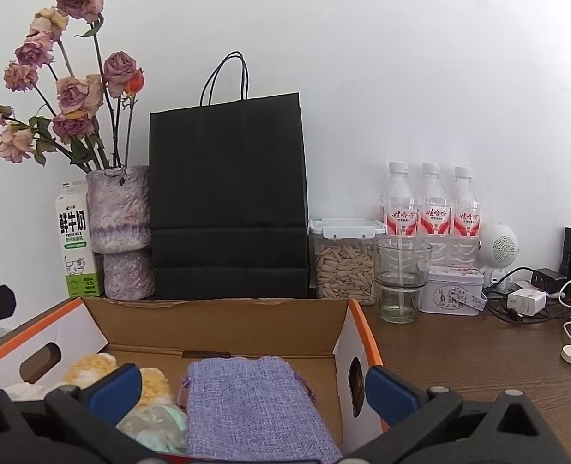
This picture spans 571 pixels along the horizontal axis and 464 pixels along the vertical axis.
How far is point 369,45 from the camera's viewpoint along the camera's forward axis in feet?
1.822

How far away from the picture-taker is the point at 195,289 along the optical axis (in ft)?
1.753

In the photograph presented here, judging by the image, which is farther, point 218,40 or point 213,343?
point 218,40

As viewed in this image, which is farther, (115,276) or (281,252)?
(115,276)

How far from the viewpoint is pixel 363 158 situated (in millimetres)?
589

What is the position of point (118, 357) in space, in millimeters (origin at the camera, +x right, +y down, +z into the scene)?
(-199, 145, 354)

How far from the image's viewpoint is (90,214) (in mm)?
543

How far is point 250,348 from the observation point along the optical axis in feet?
1.194

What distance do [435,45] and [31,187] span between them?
3.067 ft

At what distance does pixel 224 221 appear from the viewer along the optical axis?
0.518m

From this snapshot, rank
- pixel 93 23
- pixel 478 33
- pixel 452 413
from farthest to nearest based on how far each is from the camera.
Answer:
pixel 478 33, pixel 93 23, pixel 452 413

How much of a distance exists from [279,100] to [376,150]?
201 mm

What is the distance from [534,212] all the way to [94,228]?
832 millimetres

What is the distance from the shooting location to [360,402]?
0.736 feet

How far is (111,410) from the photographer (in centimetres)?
9.0

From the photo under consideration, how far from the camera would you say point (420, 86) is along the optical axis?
0.556m

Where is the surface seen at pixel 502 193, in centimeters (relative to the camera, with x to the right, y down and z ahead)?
(41.7, -8.9, 56.3)

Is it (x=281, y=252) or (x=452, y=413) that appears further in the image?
(x=281, y=252)

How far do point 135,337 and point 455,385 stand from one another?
366 millimetres

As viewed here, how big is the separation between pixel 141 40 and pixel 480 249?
0.768 m

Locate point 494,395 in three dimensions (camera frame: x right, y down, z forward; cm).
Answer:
(21.2, 14.9, 26.5)

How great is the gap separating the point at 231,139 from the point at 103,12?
19.79 inches

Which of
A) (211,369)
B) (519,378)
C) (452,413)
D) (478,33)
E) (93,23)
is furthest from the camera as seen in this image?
(478,33)
